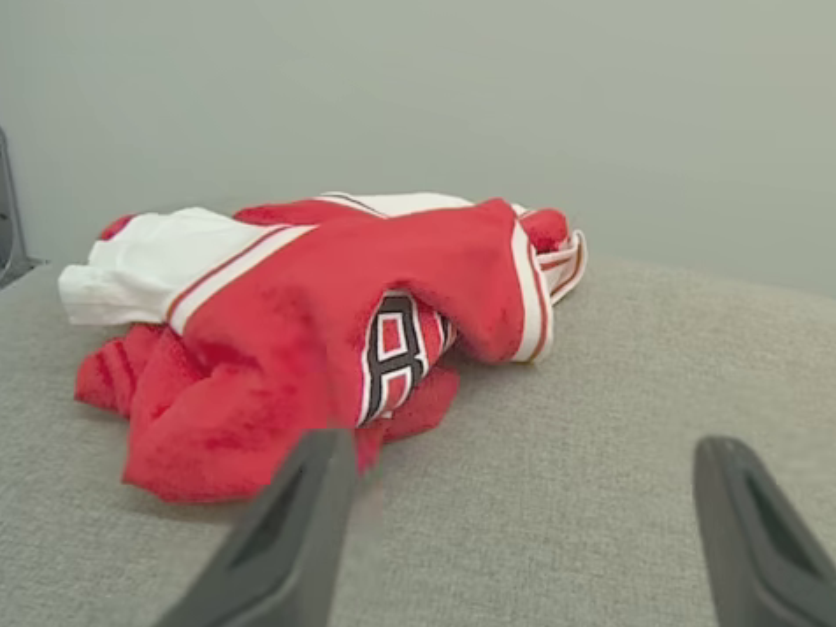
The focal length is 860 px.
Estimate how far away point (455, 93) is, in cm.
82.0
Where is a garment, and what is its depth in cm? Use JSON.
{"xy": [295, 308], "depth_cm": 29.4}
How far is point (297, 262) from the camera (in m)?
0.308
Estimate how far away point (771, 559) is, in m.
0.085
